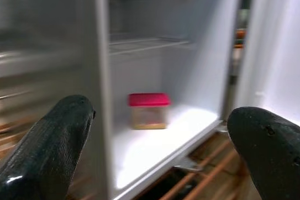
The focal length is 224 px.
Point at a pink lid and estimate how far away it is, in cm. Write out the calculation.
Pixel: (149, 98)
Edges: (128, 99), (169, 99)
Size in pixels = 169 − 128 = 41 px
Actual size ≈ 8.7 cm
Distance = focal length × actual size / size in pixels = 224 × 8.7 / 41 = 47.5 cm
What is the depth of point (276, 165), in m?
0.07
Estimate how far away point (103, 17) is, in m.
0.21
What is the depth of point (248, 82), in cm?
47.1
